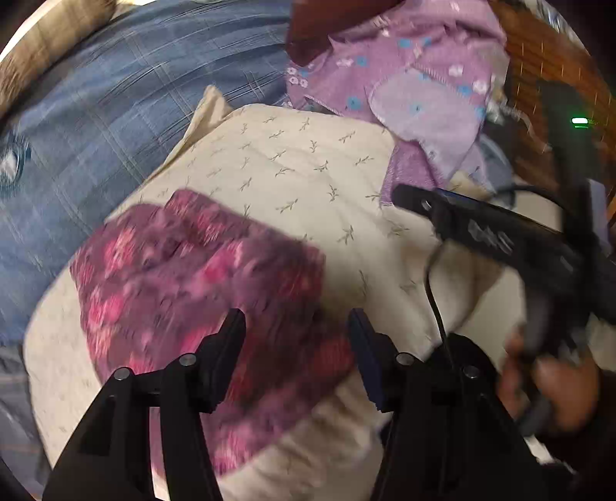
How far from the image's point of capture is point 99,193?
0.33 m

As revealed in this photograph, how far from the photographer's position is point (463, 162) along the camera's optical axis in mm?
212

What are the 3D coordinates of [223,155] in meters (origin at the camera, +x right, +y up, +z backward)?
(-0.108, 0.145, -0.328)

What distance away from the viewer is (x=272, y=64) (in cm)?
41.0

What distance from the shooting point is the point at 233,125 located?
0.37 meters

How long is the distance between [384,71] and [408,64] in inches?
1.51

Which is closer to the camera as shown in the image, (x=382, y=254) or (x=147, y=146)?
(x=382, y=254)

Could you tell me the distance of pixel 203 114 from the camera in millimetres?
363

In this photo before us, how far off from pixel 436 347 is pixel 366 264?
9.4cm

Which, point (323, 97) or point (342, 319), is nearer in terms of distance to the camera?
point (342, 319)

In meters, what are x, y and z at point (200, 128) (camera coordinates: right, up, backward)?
(-0.176, 0.228, -0.373)

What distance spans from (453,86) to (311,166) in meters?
0.22

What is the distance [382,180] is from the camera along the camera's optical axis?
0.24 meters

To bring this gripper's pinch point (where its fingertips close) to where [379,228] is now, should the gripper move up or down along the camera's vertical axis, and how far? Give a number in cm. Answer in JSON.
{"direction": "up", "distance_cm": 5.6}

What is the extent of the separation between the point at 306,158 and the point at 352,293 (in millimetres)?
177

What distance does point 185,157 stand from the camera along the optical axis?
0.36 metres

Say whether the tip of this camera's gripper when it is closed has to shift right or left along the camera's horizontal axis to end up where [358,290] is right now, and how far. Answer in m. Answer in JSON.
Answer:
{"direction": "right", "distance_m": 0.053}

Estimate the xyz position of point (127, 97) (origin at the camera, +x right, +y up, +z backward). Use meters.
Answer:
(-0.305, 0.280, -0.279)

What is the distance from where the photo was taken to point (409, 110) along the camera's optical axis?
0.775 ft

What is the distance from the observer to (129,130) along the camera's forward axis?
1.036 feet

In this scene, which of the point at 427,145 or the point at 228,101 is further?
the point at 228,101

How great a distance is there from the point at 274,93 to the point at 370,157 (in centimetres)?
32.2

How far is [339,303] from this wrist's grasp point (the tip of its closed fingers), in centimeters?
6.8

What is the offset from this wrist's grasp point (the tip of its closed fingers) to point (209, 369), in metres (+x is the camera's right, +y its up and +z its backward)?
(-0.029, -0.005, 0.062)

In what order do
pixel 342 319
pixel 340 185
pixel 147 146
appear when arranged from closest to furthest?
pixel 342 319
pixel 340 185
pixel 147 146

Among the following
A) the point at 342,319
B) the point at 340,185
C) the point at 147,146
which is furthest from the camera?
the point at 147,146
